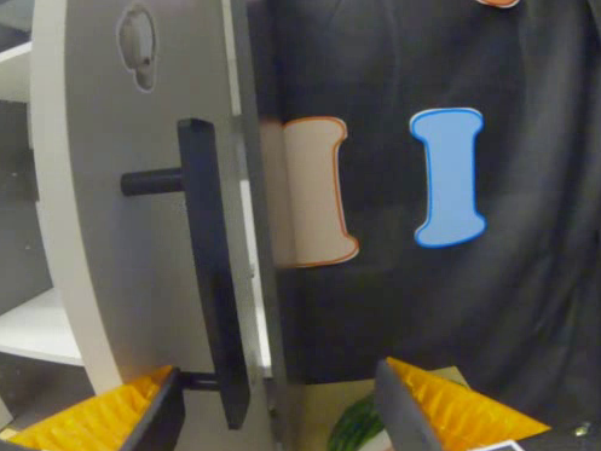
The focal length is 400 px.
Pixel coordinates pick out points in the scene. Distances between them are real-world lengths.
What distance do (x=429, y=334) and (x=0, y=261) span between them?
0.856m

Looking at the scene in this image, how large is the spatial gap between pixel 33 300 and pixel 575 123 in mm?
1141

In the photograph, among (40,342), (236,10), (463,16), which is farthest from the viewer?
(463,16)

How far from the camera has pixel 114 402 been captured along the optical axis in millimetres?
103

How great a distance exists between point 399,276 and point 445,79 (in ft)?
1.417

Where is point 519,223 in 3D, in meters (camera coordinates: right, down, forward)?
(0.441, -0.001, 0.685)

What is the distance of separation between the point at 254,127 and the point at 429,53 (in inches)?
19.31

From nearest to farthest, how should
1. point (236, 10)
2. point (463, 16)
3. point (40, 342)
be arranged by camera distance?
1. point (236, 10)
2. point (40, 342)
3. point (463, 16)

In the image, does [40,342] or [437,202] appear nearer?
[40,342]

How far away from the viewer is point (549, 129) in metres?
0.633

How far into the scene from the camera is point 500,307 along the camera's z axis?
73.5 centimetres

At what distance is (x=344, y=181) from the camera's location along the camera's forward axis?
0.686 m

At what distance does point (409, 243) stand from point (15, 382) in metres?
0.800

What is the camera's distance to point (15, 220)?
57.4 cm

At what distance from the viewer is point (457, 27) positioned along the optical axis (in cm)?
59.7

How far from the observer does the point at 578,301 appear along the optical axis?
72.0 cm

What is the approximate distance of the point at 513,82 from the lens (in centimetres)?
62.0

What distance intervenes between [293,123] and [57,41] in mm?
599

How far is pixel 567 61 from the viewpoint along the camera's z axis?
0.586 meters

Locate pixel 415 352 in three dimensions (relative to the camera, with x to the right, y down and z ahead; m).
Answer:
(0.253, 0.313, 0.773)

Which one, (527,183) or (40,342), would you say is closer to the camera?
(40,342)

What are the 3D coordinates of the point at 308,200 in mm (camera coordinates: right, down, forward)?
(16, -52, 697)

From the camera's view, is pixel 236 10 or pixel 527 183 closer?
pixel 236 10
